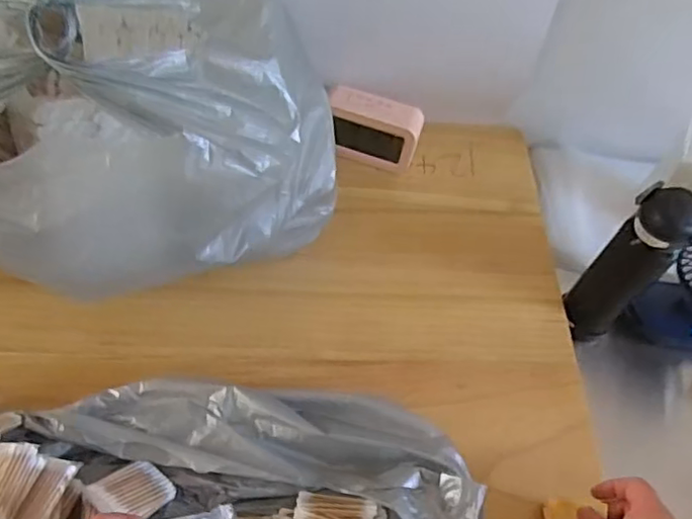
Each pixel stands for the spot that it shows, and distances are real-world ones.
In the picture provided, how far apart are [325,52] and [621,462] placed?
709mm

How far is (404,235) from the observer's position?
0.81m

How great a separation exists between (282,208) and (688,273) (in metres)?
0.52

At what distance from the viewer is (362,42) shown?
778mm

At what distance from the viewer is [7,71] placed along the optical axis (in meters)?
0.50

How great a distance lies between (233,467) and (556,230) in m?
0.59

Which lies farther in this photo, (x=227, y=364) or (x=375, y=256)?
(x=375, y=256)

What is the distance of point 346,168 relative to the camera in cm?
87.2

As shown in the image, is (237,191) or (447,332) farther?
(447,332)

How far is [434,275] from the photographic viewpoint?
781 mm

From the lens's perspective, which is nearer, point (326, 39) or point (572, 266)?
point (326, 39)

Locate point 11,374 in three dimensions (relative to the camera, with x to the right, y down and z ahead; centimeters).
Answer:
(-37.3, 12.7, 63.5)

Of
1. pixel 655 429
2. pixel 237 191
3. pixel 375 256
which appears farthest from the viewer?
pixel 655 429

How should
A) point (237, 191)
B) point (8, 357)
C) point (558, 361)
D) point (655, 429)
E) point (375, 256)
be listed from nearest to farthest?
point (237, 191) → point (8, 357) → point (558, 361) → point (375, 256) → point (655, 429)

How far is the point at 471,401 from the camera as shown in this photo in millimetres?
673

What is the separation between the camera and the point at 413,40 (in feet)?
2.59

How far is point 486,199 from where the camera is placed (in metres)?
0.85

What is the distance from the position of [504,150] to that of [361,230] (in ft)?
0.84

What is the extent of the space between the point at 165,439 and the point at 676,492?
68.4 cm

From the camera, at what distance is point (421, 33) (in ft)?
2.58

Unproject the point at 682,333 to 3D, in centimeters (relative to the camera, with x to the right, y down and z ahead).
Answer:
(42.3, 9.8, 83.0)

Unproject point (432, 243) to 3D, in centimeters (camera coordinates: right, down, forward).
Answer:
(10.7, -1.8, 80.9)

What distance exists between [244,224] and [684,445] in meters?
0.68
